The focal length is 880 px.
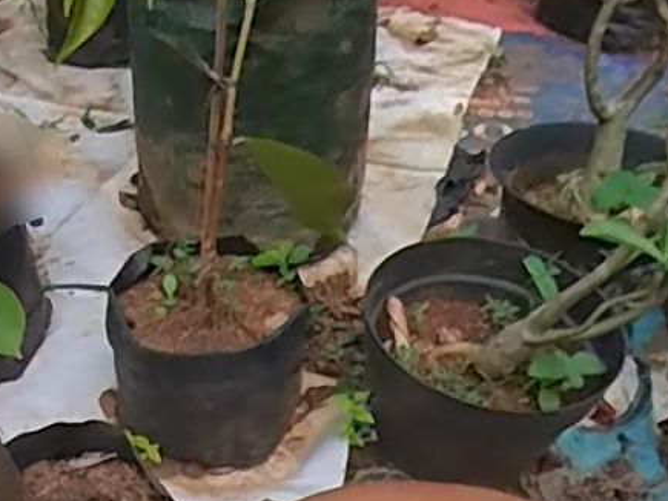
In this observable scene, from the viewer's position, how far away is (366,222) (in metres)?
1.201

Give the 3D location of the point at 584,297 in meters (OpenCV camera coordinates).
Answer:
(0.188, 0.039, 0.717)

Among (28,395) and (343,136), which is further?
(343,136)

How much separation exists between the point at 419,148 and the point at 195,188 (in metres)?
0.444

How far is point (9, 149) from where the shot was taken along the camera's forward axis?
4.131ft

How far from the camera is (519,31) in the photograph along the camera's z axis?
1708 mm

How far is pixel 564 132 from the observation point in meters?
0.996

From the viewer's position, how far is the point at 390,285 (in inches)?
33.71

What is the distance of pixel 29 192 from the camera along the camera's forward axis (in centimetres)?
116.1

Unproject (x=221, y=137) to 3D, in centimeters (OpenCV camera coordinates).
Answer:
(-9.1, -8.7, 69.8)

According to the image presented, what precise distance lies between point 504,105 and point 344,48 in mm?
575

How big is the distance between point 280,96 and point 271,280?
0.211m

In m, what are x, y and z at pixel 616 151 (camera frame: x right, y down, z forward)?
(0.271, -0.094, 0.940)

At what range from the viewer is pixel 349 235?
3.887 feet

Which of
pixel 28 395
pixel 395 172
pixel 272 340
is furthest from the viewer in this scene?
pixel 395 172

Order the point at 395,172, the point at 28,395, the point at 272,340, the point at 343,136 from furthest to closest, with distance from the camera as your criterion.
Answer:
the point at 395,172 > the point at 343,136 > the point at 28,395 > the point at 272,340

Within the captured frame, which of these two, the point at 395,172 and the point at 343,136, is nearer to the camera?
the point at 343,136

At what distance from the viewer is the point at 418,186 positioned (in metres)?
1.283

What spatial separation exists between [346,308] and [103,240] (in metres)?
0.326

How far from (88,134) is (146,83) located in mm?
340

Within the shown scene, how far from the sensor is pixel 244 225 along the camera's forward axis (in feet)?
3.444

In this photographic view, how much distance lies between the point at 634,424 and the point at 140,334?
0.506 m

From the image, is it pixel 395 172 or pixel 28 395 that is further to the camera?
pixel 395 172
